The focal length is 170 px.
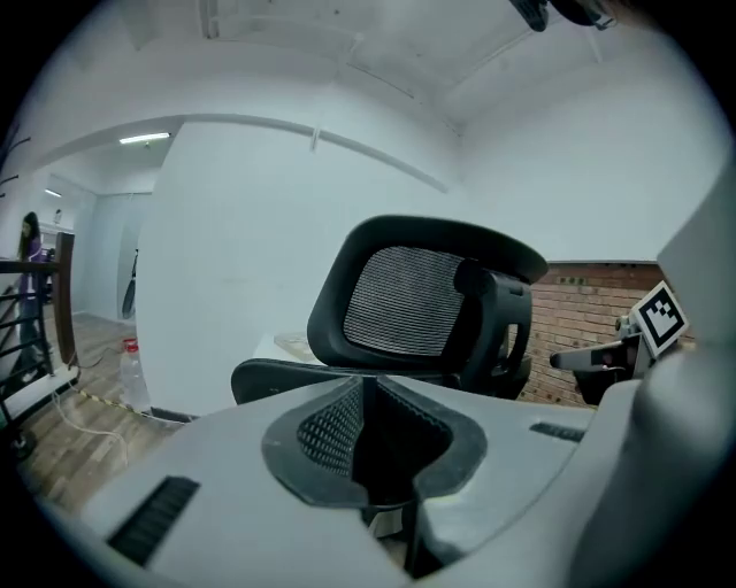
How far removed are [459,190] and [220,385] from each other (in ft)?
8.496

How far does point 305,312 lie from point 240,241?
1.913 feet

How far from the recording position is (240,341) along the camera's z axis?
0.898 meters

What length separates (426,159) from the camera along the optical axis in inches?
51.45

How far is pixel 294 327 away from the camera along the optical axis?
3.393 ft

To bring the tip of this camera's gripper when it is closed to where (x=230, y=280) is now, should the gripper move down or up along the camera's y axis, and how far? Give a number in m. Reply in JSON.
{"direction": "up", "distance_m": 0.118}

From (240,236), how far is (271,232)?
0.187 metres

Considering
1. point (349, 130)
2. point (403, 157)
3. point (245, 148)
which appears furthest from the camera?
point (403, 157)

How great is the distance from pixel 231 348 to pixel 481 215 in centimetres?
217.6

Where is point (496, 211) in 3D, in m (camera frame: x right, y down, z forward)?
(1.076, -0.679, 1.203)

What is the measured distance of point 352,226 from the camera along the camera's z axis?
1132 millimetres

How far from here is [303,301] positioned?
3.426 feet

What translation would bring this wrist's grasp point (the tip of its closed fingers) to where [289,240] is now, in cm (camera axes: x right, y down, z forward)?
(-49.2, -36.5, 86.8)

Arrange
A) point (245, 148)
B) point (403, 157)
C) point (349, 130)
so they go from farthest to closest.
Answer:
point (403, 157)
point (349, 130)
point (245, 148)

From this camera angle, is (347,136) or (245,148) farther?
(347,136)

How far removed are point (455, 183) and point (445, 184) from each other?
178mm

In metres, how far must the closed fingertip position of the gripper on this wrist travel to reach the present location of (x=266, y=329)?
1.076

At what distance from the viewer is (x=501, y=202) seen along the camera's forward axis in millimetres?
1153

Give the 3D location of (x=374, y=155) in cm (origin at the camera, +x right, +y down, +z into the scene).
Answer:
(4.0, -105.5, 114.0)

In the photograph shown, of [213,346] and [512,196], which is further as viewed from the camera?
[512,196]

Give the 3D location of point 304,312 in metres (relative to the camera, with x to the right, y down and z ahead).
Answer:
(-0.408, 0.134, 1.050)

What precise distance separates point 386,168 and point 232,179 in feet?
3.589

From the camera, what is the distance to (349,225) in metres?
1.122

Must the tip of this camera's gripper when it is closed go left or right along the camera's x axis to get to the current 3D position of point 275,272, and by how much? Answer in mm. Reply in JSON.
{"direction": "left", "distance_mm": 567}

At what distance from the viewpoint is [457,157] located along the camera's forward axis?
57.97 inches

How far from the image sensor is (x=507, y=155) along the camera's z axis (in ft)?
3.416

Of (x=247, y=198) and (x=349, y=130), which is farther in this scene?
(x=349, y=130)
